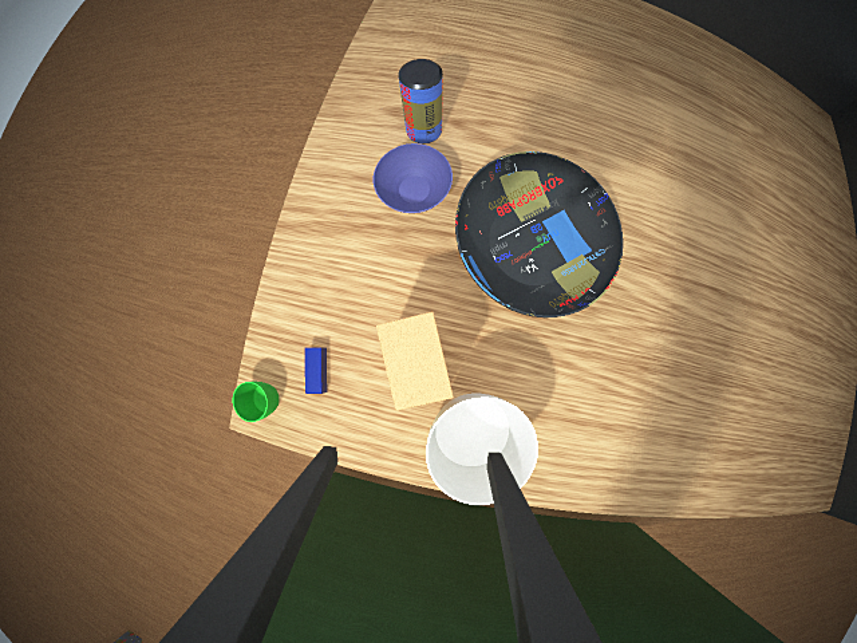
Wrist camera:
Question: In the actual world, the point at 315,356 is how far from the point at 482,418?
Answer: approx. 22.7 centimetres

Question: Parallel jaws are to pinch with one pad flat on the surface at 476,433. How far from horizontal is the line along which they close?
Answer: approx. 90 deg

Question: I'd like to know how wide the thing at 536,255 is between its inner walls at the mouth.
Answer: approx. 21.2 centimetres

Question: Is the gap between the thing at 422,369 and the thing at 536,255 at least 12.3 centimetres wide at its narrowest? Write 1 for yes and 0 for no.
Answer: 0

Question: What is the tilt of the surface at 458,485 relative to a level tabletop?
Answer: approx. 87 deg

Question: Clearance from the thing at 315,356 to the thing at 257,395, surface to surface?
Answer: approx. 4.4 centimetres

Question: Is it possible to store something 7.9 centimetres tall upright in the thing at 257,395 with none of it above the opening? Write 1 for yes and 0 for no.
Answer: 0

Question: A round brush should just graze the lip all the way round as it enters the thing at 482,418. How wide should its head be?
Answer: approx. 11.0 centimetres

